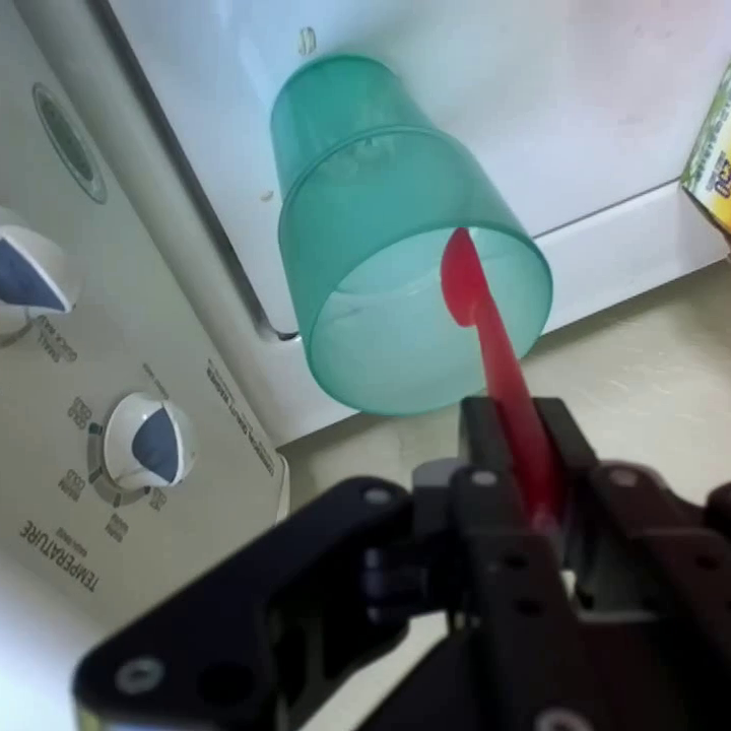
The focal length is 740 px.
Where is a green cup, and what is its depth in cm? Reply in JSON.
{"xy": [387, 184], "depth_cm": 24.2}
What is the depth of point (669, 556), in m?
0.099
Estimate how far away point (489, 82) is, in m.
0.351
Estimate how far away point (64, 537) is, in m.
0.273
